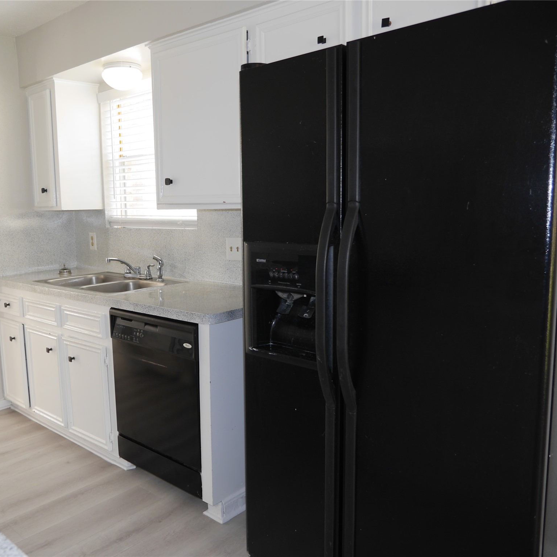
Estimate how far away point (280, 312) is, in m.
1.65
